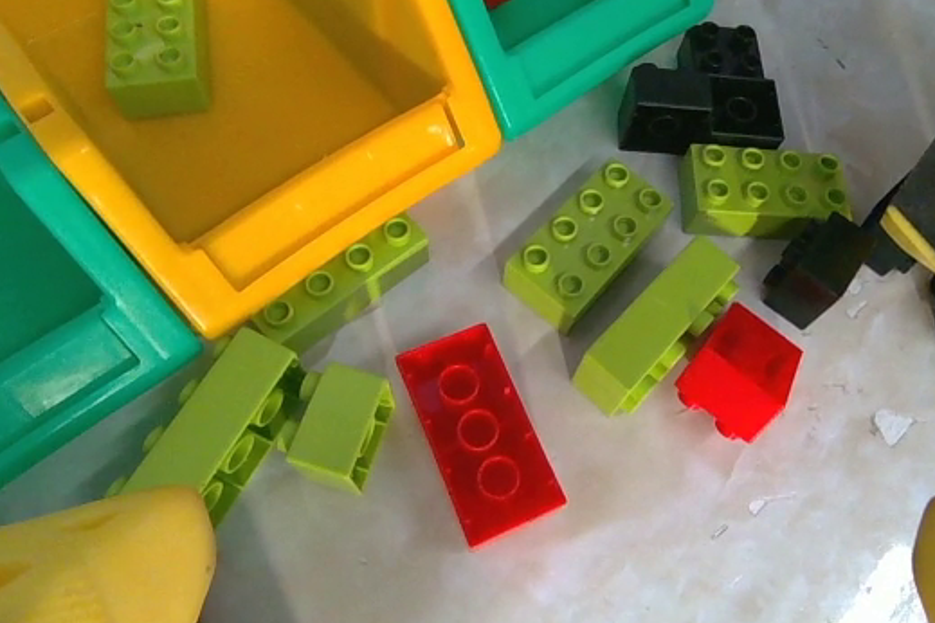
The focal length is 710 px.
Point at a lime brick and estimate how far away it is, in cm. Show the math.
Position in the image: (562, 269)
Endpoints: (529, 305), (643, 182)
Size in pixels = √((643 - 529)² + (305 - 182)²) = 168 px
Actual size ≈ 6.5 cm
Depth = focal length × actual size / size in pixels = 710 × 6.5 / 168 = 27.5 cm
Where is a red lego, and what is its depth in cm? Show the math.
Position in the image: (499, 479)
Endpoints: (435, 342), (518, 524)
Size in pixels = √((518 - 435)² + (524 - 342)²) = 200 px
Actual size ≈ 6.3 cm
Depth = focal length × actual size / size in pixels = 710 × 6.3 / 200 = 22.4 cm
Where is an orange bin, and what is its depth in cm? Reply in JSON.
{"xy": [350, 110], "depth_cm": 28.9}
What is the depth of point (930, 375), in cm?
27.5
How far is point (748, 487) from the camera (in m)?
0.247
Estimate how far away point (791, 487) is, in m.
0.249
